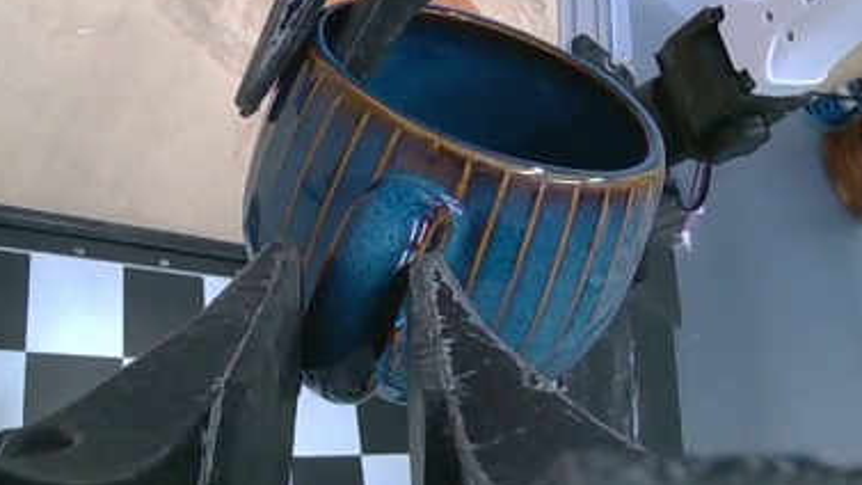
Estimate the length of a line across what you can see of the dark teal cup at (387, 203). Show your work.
Physical span: about 8.0 cm
Opposite edges: (253, 167), (634, 271)
Span in pixels = sqrt((634 - 253)^2 + (271 - 167)^2) = 395 px
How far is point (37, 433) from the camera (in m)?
0.075
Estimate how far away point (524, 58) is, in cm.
21.8
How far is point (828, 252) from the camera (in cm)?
89.1
